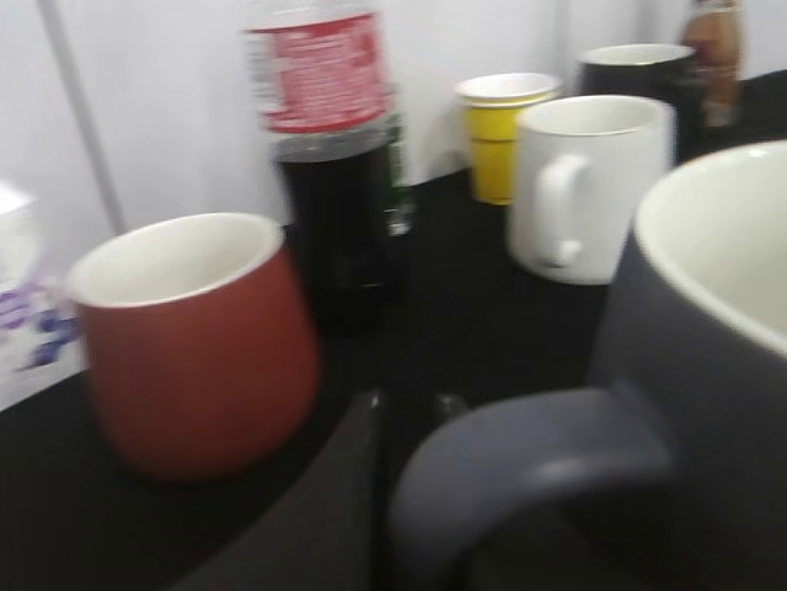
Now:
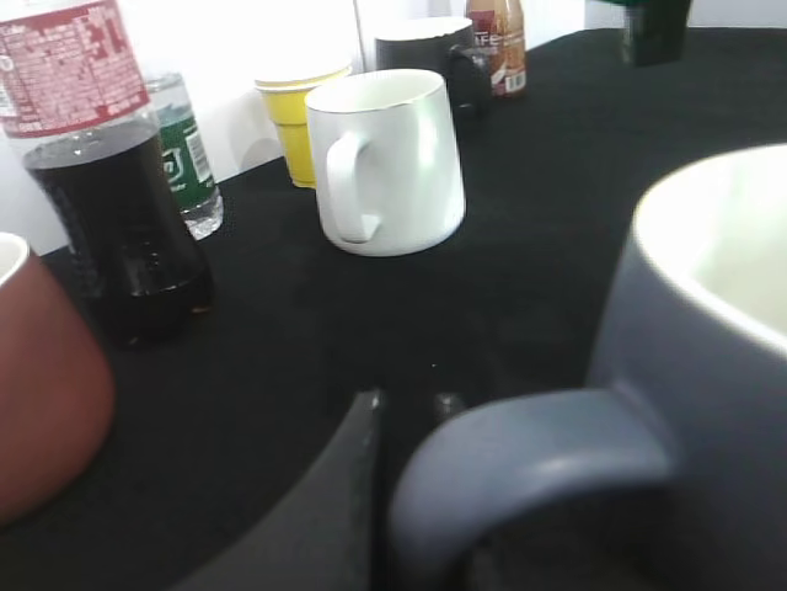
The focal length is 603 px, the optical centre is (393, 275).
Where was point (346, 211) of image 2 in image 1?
[549, 234]
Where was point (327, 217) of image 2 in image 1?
[521, 237]
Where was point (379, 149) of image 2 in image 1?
[594, 176]
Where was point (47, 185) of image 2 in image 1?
[290, 178]
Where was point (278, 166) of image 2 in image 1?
[462, 179]
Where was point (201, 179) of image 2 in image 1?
[394, 184]
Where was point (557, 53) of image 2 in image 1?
[769, 90]
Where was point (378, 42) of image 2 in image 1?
[582, 65]
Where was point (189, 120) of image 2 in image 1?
[399, 128]
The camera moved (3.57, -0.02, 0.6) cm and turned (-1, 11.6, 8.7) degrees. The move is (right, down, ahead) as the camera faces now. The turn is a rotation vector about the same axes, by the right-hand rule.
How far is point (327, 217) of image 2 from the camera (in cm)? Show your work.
In image 1: (521, 237)
Lens distortion: small
Corrected for the turn = (521, 237) rotated by (1, -11.6, -8.7) degrees = (390, 218)
Disparity in x = 390 - 327 = 63 px
Pixels from centre = 390 - 393 = -3 px
Depth = (focal length * move right - pixels from centre * move ahead) / disparity = (603 * 3.57 - (-3) * 0.6) / 63 = (2152.71 - (-1.8)) / 63 = 2154.51 / 63 = 34.2 cm
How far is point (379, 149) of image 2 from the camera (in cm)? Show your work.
In image 1: (594, 176)
Lens distortion: small
Corrected for the turn = (594, 176) rotated by (1, -11.6, -8.7) degrees = (449, 150)
Disparity in x = 449 - 379 = 70 px
Pixels from centre = 449 - 393 = 56 px
Depth = (focal length * move right - pixels from centre * move ahead) / disparity = (603 * 3.57 - 56 * 0.6) / 70 = (2152.71 - 33.6) / 70 = 2119.11 / 70 = 30.3 cm
